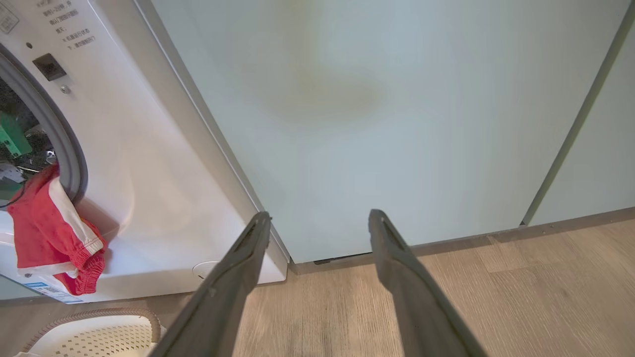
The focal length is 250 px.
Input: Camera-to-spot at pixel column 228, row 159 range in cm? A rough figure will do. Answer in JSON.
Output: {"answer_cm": 29}
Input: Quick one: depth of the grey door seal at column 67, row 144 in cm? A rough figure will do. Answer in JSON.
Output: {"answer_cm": 28}
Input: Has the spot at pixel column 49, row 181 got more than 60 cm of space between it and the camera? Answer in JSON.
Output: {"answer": false}
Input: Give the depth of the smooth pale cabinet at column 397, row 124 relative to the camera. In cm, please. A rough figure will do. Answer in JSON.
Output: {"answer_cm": 27}
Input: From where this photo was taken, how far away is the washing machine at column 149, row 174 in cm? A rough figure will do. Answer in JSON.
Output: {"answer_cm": 29}
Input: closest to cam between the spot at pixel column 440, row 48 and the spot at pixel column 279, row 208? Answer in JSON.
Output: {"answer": "spot at pixel column 440, row 48"}
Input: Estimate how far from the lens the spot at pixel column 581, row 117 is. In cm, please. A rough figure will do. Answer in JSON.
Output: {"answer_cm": 27}
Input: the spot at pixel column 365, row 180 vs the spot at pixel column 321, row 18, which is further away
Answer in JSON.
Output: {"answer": "spot at pixel column 365, row 180"}
